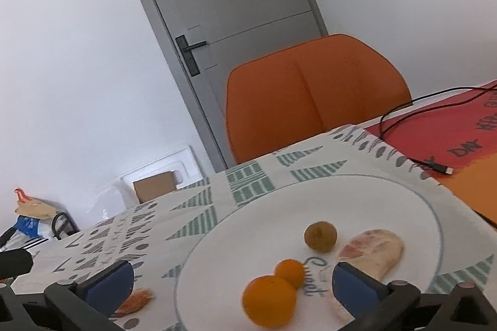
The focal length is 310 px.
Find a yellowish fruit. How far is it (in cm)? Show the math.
Location: (320, 236)
Opposite edges: (313, 249), (329, 222)
Size in pixels = √((329 − 313)² + (249 − 222)²) = 31 px
Physical size ≈ 2.6 cm
Distance = focal length × physical size / size in pixels = 310 × 2.6 / 31 = 26.0 cm
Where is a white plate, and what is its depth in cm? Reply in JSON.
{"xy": [262, 234], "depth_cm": 29.6}
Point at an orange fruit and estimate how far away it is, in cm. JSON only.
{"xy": [269, 298], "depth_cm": 19.7}
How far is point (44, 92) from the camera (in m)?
1.561
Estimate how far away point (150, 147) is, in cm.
172.9
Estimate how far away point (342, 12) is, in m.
1.243
